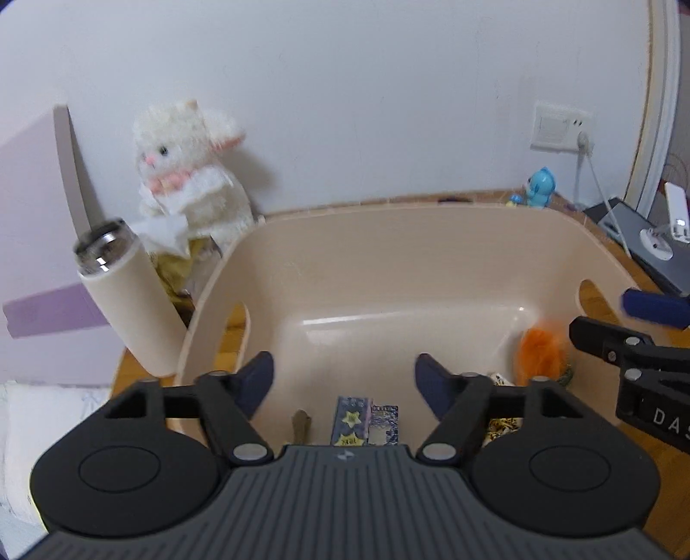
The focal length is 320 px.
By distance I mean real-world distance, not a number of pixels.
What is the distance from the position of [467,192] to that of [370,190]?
17.6 centimetres

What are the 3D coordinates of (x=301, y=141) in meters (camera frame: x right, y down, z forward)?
(-0.066, -0.208, 0.445)

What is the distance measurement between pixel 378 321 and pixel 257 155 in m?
0.312

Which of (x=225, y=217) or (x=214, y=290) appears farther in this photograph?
(x=225, y=217)

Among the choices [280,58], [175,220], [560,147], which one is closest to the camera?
[175,220]

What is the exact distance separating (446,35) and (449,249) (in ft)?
1.147

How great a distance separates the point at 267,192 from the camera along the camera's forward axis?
0.489 m

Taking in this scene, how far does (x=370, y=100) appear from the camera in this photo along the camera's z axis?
16.40 inches

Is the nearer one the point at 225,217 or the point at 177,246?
the point at 177,246

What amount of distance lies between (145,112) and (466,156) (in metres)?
0.491

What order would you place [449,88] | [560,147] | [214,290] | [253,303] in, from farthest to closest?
[560,147] > [449,88] > [253,303] > [214,290]

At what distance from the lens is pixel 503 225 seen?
260mm

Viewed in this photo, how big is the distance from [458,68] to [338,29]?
7.51 inches

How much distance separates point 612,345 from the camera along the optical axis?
10.7cm

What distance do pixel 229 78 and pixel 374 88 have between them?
20.9 centimetres

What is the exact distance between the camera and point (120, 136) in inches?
14.61

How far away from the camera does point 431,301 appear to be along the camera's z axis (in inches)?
12.32

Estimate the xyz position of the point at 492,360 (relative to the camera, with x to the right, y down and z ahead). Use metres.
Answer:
(0.135, 0.073, 0.268)

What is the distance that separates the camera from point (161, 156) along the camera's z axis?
31.6cm

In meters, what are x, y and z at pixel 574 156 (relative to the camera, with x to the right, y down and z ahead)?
(0.476, -0.260, 0.508)

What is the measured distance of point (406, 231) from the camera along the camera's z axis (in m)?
0.267

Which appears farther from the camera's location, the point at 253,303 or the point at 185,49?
the point at 185,49

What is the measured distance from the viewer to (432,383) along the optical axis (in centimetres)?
11.6
